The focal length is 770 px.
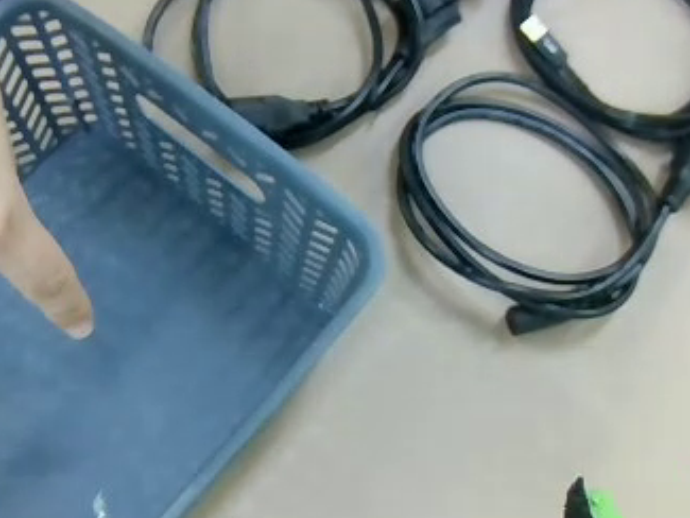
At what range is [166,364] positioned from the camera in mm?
407

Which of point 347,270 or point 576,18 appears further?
point 576,18

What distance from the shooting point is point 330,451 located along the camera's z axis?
403 mm

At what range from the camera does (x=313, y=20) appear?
0.48 m

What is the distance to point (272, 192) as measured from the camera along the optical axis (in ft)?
1.12

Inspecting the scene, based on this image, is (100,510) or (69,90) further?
(69,90)

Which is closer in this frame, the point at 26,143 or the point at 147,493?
the point at 147,493

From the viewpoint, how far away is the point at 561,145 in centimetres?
47.1

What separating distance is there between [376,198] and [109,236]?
0.511 ft

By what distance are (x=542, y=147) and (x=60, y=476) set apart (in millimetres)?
344

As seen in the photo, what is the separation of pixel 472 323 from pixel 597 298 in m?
0.07

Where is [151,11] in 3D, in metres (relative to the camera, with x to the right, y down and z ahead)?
(-0.119, -0.162, 0.470)

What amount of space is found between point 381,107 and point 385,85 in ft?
0.05

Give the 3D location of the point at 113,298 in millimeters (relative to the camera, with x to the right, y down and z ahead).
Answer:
(-128, 21, 415)

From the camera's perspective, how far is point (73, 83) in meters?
0.40

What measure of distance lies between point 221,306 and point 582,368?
20.9cm

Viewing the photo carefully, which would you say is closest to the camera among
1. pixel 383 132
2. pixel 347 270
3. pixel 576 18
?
pixel 347 270

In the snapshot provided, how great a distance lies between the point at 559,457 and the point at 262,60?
295mm

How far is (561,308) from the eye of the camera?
0.41 m

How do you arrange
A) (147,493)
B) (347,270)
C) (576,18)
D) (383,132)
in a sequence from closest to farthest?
(347,270)
(147,493)
(383,132)
(576,18)

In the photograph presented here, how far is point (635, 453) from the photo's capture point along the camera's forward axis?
41.6 cm

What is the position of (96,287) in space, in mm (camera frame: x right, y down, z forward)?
(-138, 15, 416)

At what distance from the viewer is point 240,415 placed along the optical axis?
40.0cm
